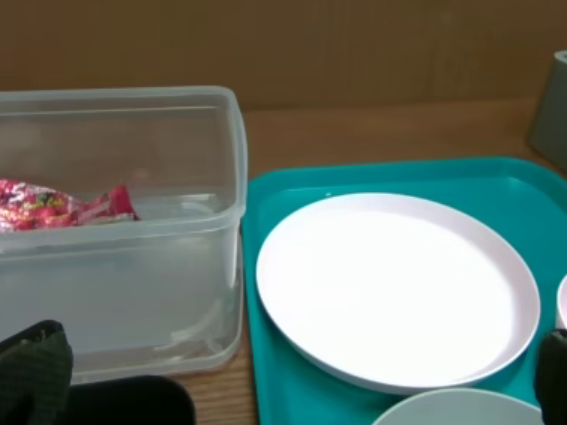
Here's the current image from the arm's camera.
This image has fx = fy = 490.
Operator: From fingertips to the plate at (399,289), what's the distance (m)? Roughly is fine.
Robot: 0.26 m
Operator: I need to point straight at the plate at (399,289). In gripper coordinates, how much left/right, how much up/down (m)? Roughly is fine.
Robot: right by 0.07 m and down by 0.15 m
